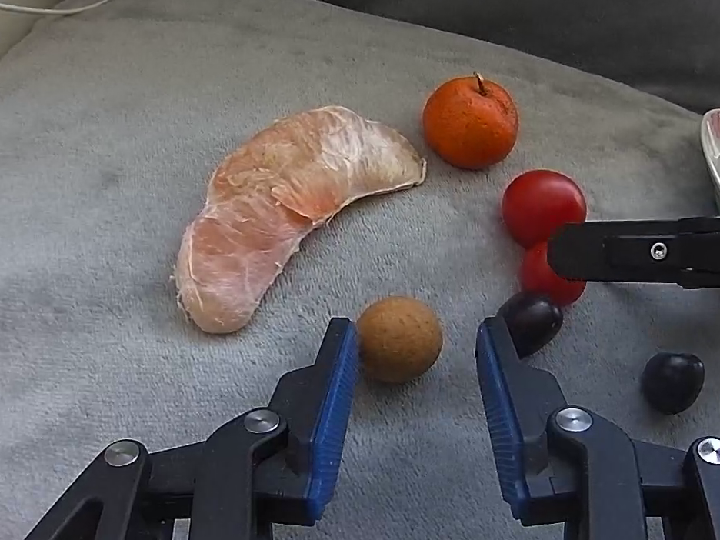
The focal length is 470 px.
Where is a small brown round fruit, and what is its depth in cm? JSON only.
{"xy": [398, 328], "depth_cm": 12.5}
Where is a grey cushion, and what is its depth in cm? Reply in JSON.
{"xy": [18, 331], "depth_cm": 10.1}
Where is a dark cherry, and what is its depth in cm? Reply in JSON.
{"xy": [672, 377], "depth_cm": 14.4}
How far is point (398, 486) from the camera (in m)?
0.113
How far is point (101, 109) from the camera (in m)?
0.162
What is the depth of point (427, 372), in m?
0.139
